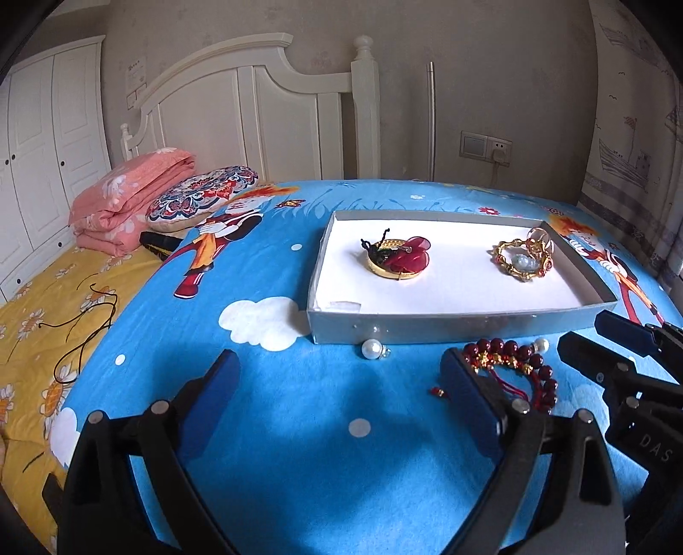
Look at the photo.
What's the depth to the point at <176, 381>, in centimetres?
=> around 16.2 centimetres
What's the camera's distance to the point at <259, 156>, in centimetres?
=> around 91.3 centimetres
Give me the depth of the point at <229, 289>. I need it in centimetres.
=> around 24.9 centimetres
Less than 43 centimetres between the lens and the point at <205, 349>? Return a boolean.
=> true
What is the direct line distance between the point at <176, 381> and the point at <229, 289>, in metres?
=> around 0.111 metres
